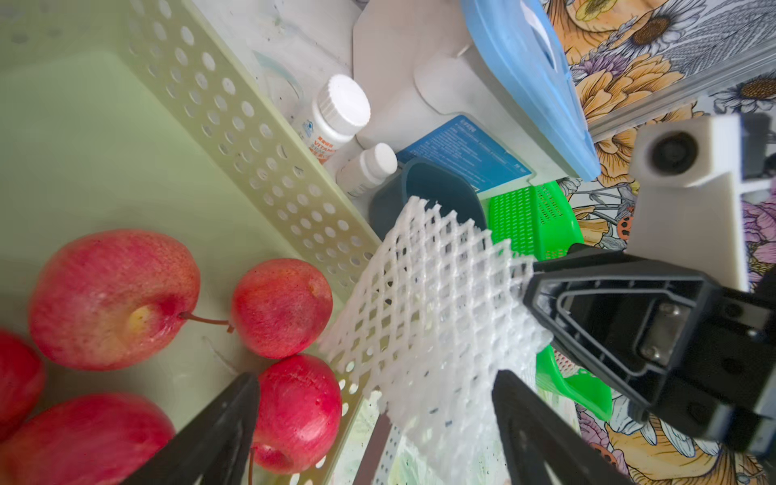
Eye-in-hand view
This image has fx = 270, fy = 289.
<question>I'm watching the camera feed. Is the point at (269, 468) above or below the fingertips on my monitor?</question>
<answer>below</answer>
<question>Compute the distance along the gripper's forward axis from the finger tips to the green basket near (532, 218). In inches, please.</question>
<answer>~12.6 inches</answer>
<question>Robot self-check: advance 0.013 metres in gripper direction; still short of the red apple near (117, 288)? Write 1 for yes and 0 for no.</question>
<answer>1</answer>
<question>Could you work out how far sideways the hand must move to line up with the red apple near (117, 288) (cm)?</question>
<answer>left by 11.4 centimetres</answer>
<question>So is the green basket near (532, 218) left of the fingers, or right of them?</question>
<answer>right</answer>
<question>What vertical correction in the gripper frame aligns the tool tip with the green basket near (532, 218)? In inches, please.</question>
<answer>down by 3.1 inches</answer>
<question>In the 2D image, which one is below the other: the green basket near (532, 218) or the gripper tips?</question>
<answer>the gripper tips</answer>
